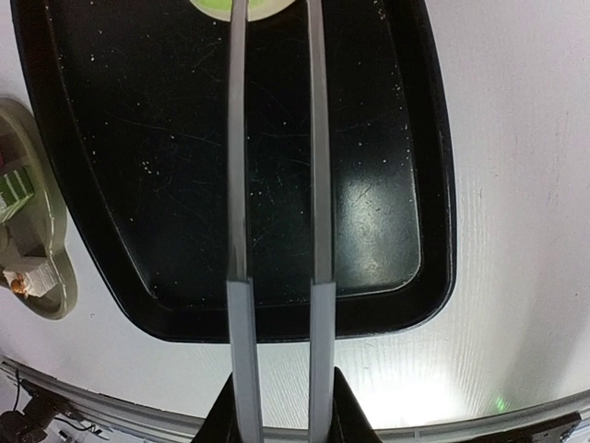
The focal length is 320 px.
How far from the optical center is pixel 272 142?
0.554 feet

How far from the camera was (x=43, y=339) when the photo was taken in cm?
35.6

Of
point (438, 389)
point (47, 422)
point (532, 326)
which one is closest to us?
point (532, 326)

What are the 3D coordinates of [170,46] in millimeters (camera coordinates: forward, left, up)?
(154, 68, 100)

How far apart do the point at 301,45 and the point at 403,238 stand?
0.121 meters

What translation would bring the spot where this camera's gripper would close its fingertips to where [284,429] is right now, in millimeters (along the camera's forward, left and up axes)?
(213, 4, -182)

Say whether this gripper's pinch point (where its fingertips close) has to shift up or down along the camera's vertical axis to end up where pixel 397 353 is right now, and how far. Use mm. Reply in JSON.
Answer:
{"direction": "down", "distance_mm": 50}

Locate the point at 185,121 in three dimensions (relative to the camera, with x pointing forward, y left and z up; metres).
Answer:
(0.172, 0.060, 0.059)

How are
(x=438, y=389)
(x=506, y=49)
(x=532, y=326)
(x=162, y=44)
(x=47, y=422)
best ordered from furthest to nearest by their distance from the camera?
(x=47, y=422), (x=438, y=389), (x=532, y=326), (x=162, y=44), (x=506, y=49)

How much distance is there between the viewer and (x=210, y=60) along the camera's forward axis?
0.154 m

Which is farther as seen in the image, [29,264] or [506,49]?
[29,264]

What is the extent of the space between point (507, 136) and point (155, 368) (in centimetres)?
37.1

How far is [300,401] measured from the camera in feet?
0.893

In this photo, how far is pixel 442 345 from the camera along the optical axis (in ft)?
0.688

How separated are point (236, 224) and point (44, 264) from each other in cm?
29.0

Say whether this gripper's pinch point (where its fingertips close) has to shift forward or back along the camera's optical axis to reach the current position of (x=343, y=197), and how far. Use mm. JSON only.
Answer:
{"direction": "forward", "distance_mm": 81}

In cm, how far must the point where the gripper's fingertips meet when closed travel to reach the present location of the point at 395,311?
11.7

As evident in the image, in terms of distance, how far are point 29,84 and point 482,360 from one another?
0.401m

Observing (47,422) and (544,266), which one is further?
(47,422)

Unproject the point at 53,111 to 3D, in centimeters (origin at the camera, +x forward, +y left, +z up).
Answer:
(17.1, 16.4, 7.7)

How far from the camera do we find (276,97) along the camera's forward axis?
6.19 inches

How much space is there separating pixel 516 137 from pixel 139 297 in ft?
0.937

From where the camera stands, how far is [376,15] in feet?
0.422

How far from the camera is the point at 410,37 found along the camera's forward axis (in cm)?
12.5

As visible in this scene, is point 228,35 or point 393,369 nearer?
point 228,35

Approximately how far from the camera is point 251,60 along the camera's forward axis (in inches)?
5.92

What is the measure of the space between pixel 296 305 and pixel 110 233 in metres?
0.149
